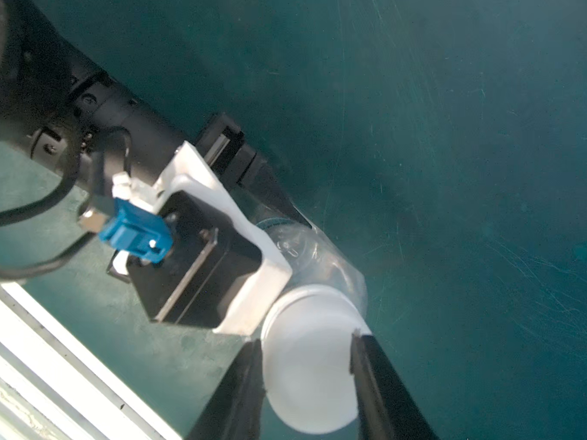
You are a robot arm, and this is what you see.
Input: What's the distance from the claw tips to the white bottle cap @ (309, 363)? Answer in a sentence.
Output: The gap from the gripper tips to the white bottle cap @ (309, 363) is around 5 mm.
